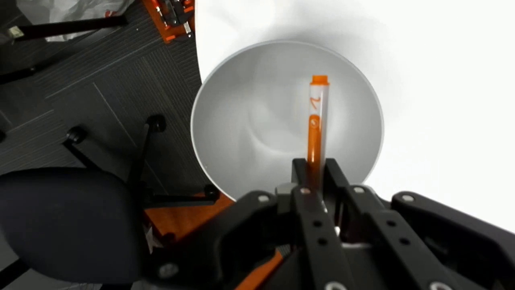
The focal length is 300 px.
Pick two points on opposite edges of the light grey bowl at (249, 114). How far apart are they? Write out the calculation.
Real span ≈ 16.3 cm
Opposite edges: (190, 128), (379, 104)
Span in the image = √((379 - 190)² + (128 - 104)²) = 191 px
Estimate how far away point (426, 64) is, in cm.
28.1
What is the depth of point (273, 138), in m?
0.336
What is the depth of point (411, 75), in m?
0.287
